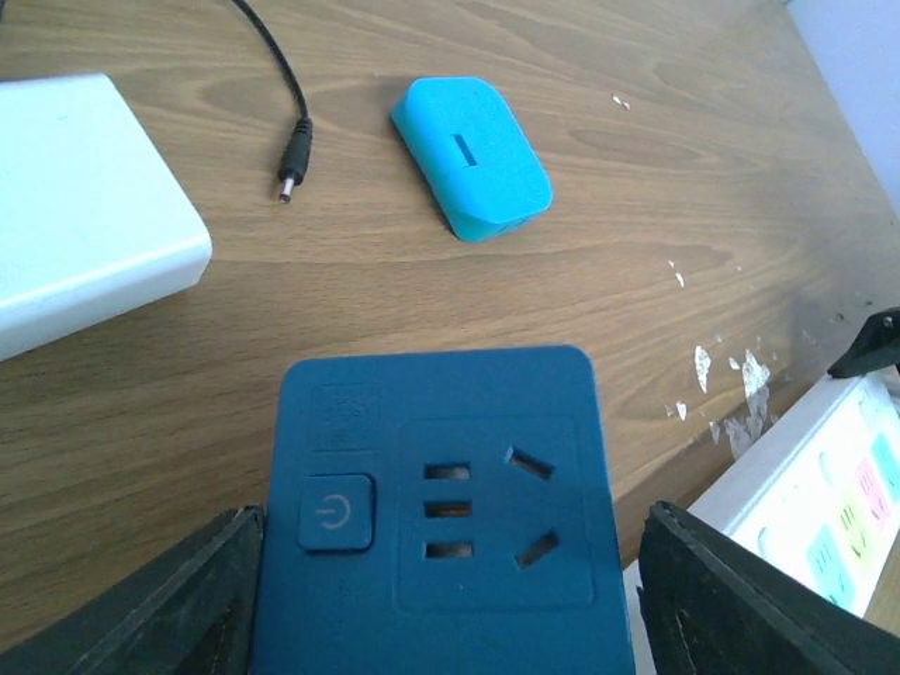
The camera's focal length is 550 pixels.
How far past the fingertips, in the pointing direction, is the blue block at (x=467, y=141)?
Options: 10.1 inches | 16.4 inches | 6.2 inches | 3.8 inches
6.2 inches
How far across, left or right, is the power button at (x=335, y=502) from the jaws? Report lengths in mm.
Left: 18 millimeters.
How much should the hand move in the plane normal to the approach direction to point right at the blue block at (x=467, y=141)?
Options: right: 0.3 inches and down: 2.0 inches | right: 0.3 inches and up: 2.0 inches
right: 0.3 inches and up: 2.0 inches
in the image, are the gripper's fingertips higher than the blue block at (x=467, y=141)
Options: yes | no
no
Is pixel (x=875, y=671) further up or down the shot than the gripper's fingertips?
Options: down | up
down
